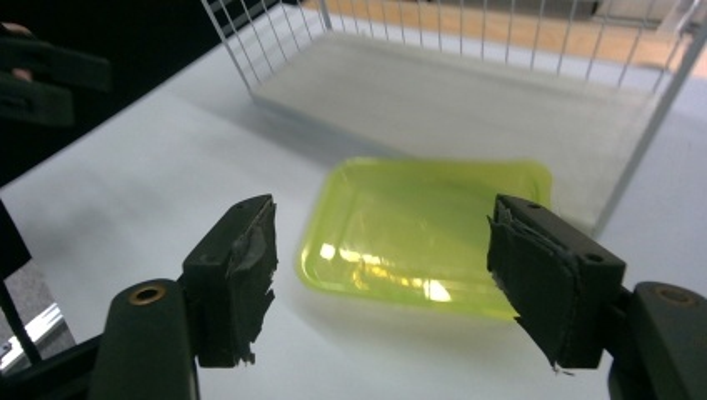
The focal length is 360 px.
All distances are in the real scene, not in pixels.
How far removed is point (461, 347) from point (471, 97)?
229mm

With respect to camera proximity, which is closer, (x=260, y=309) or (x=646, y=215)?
(x=260, y=309)

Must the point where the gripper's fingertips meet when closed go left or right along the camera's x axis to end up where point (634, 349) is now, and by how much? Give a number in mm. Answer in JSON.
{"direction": "right", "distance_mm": 39}

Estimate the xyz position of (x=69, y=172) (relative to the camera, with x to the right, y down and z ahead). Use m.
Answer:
(-0.356, -0.034, 0.452)

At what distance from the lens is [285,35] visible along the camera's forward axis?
21.01 inches

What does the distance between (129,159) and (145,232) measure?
0.450ft

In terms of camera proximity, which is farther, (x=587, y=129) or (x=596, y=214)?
(x=587, y=129)

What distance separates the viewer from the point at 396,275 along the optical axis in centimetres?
21.9

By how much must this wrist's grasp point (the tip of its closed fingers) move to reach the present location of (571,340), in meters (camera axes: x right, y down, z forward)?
(0.033, 0.021, -0.043)

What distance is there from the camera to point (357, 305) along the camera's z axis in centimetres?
26.3

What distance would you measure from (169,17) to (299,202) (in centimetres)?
64.5

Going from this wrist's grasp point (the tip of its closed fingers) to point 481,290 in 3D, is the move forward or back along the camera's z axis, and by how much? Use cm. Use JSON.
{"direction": "forward", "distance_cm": 8.9}

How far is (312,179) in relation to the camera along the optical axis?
35.2 cm

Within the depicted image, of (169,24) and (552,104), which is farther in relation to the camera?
(169,24)

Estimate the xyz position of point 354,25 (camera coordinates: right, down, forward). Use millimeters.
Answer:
(2, -235, 489)

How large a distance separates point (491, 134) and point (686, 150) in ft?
0.468

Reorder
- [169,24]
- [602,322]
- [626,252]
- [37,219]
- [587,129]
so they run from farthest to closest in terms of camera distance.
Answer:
[169,24] → [37,219] → [587,129] → [626,252] → [602,322]

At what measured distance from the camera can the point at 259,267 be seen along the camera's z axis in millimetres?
83

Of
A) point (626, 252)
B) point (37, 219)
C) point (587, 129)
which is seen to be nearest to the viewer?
point (626, 252)

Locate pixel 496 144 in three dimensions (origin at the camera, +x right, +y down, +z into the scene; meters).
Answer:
(0.120, -0.047, 0.304)

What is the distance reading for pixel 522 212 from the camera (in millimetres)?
87

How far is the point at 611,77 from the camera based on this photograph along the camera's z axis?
0.332 meters

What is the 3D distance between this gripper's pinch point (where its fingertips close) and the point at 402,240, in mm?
126

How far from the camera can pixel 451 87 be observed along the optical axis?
36.2 centimetres

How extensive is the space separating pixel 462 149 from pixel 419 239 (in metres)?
0.115

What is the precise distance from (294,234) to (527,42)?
32.6cm

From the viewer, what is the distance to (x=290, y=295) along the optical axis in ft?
0.920
